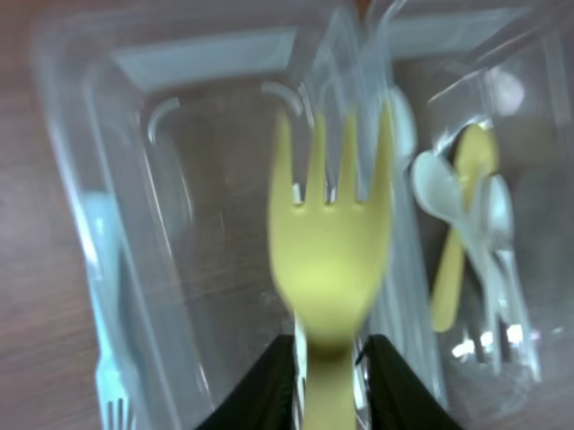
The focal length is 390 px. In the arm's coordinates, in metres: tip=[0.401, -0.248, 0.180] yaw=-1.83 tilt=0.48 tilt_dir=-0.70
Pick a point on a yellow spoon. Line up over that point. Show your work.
Yellow spoon: at (476, 160)
Spot straight below the gripper: (277, 257)
Error right in the image ≈ 0.150 m
Error up in the image ≈ 0.072 m
Image right, in the arm's axes = (cos(yaw), sin(yaw)) = (cos(-1.83), sin(-1.83)) = (-0.256, -0.967)
Image up, in the arm's axes = (-sin(yaw), cos(yaw)) = (0.967, -0.256)
Move = error right * image right + error up * image up = 0.150 * (-0.256, -0.967) + 0.072 * (0.967, -0.256) = (0.031, -0.163) m
New position = tip + move = (0.401, -0.248) + (0.031, -0.163) = (0.432, -0.411) m
Length of the move = sqrt(0.031^2 + (-0.163)^2) = 0.166 m
Lined up before moving (within 0.02 m)? 0.166 >= 0.02, so no
